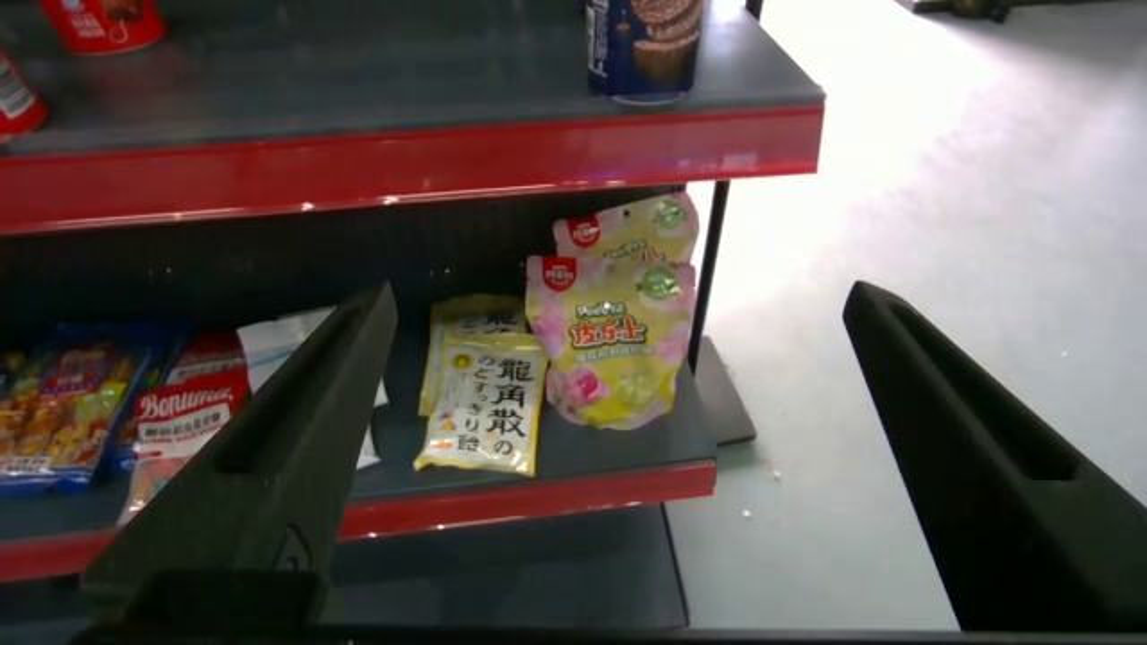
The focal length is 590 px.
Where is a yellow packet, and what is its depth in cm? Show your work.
Location: (606, 307)
Endpoints: (538, 340), (685, 347)
Span in pixels = sqrt((685 - 538)**2 + (347 - 340)**2) = 147 px
True span ~ 15.9 cm
Depth = focal length * true span / span in pixels = 590 * 15.9 / 147 = 63.8 cm
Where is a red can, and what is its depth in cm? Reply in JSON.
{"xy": [101, 25], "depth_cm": 41.4}
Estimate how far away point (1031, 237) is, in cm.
189.1
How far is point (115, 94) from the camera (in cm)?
37.1
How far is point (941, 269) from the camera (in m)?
1.782
